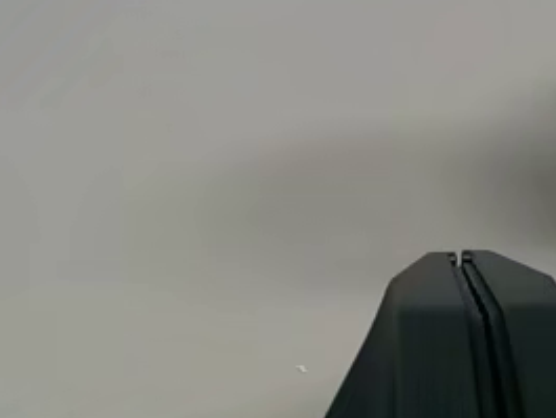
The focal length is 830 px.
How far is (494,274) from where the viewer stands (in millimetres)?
84

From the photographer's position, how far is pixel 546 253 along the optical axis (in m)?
0.217

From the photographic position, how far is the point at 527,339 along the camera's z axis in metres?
0.072

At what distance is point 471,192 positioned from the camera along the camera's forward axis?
0.237m

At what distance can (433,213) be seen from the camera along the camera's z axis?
0.233 m

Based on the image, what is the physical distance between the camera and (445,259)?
0.308ft

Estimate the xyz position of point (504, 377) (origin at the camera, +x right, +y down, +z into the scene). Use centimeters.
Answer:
(1.9, 1.4, 6.9)

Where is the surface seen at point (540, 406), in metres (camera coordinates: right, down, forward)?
(0.021, 0.016, 0.065)

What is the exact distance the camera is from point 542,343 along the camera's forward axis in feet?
0.233

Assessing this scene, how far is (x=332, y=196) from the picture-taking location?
24.4cm

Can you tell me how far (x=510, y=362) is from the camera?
6.9 cm
